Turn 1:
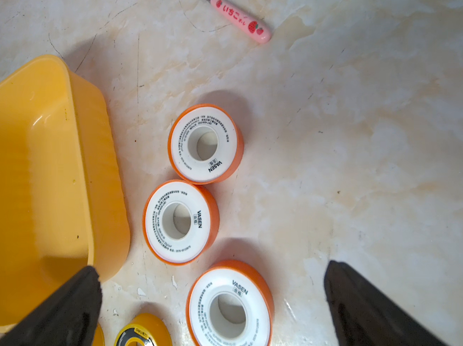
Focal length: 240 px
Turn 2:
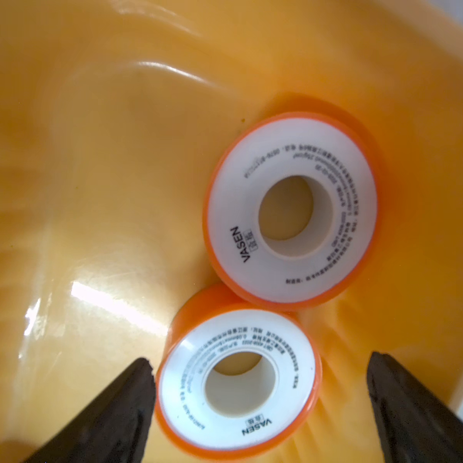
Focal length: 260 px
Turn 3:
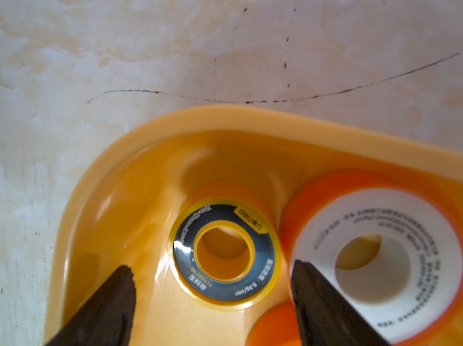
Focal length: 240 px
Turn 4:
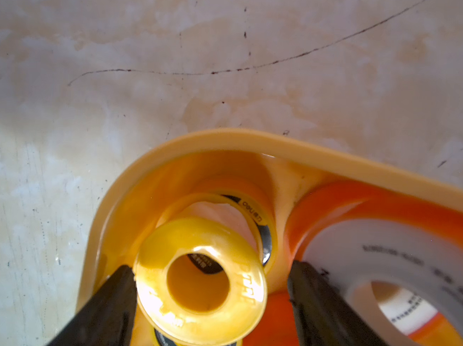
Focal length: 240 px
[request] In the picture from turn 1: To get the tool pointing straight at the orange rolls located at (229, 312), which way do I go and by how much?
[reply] Right 13 millimeters, then down 132 millimeters.
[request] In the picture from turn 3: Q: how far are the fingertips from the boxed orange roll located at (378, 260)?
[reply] 77 millimeters.
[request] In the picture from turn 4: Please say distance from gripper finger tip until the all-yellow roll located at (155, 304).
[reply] 25 millimeters.
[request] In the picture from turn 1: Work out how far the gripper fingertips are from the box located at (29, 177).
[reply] 345 millimeters.
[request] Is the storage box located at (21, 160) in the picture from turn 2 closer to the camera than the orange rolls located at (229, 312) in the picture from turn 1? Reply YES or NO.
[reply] YES.
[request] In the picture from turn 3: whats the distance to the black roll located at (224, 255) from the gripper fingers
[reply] 19 millimeters.
